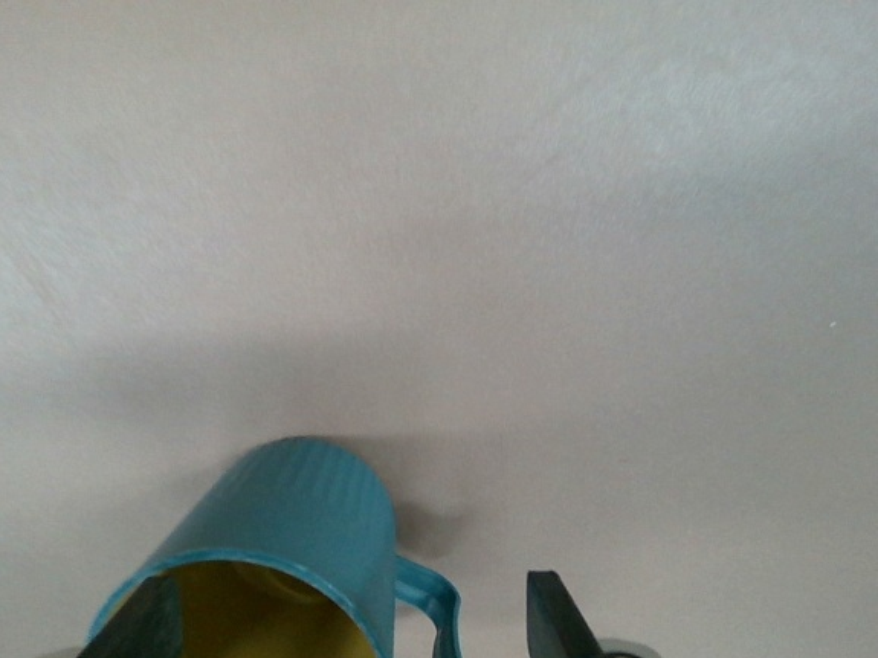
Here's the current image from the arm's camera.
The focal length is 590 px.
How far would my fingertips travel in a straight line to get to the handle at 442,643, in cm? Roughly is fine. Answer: 6 centimeters
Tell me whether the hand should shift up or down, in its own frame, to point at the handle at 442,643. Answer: down
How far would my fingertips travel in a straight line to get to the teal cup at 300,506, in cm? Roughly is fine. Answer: 3 centimeters
